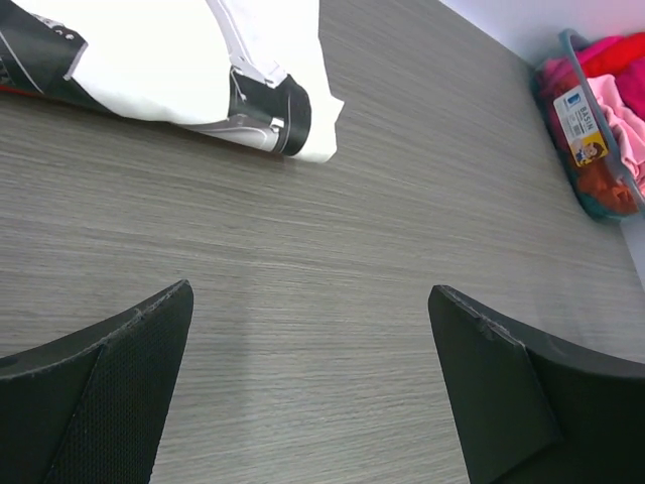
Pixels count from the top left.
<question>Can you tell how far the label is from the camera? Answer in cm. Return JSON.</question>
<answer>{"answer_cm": 63.3}</answer>
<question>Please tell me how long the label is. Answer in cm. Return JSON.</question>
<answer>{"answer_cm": 12.3}</answer>
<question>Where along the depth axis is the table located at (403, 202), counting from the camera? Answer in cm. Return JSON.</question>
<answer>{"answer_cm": 39.5}</answer>
